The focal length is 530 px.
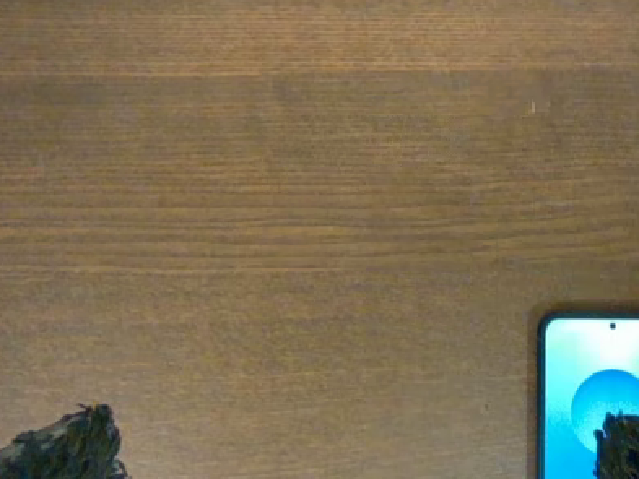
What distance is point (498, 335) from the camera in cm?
27.4

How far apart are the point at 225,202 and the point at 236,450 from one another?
0.129 m

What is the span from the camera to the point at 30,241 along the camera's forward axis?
0.935 ft

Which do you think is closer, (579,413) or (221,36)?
(579,413)

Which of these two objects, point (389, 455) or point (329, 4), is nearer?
point (389, 455)

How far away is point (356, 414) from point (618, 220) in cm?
17.8

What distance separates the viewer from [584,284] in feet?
0.901

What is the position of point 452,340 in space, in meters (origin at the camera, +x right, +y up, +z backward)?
(0.071, -0.054, -0.274)

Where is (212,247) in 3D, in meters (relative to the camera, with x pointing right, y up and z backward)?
(-0.055, -0.004, -0.282)

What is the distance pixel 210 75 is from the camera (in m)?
0.290

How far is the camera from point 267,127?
0.287 metres

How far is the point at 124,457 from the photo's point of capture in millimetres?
274

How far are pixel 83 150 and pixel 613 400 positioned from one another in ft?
1.008

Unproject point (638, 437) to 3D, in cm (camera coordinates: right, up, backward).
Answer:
(5.4, -3.4, -8.4)

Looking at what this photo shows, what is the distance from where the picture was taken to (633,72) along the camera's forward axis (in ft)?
0.932

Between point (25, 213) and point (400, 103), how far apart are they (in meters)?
0.205

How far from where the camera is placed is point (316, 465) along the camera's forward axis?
27.1 centimetres

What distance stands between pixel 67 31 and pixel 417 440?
285 millimetres

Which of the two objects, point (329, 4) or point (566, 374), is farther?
point (329, 4)

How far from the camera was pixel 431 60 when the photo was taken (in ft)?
0.943

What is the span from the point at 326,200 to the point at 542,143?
123 mm
